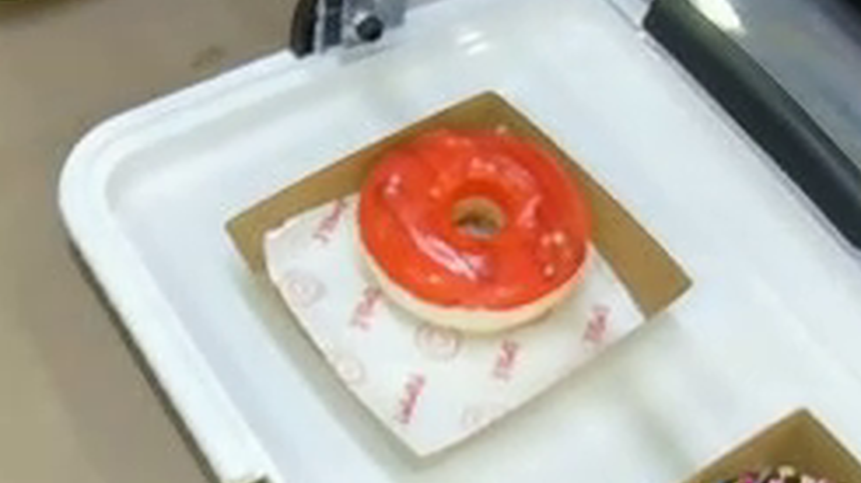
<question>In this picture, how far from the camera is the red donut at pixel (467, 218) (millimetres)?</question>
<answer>500 millimetres or so.</answer>
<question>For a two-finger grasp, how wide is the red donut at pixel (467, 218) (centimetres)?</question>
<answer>Around 9.1 centimetres across.</answer>
